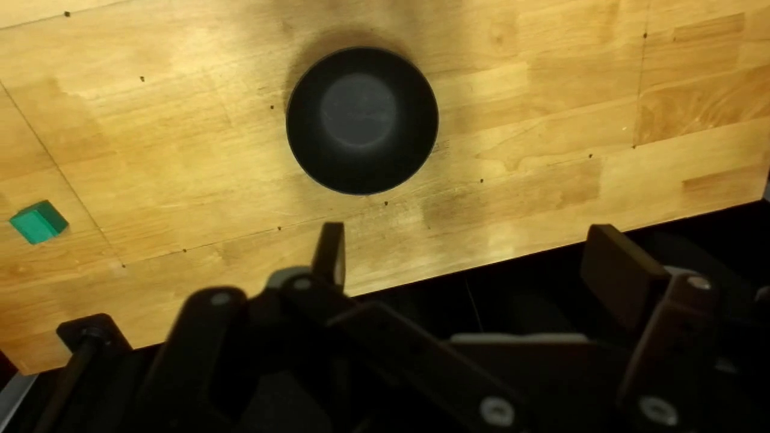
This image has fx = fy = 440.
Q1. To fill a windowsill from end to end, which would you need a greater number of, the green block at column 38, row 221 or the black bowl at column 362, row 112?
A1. the green block

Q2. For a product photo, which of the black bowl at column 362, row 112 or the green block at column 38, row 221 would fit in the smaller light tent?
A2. the green block

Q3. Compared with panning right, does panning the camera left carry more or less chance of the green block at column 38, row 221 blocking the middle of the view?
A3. more

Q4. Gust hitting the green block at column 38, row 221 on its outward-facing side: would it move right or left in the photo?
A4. right

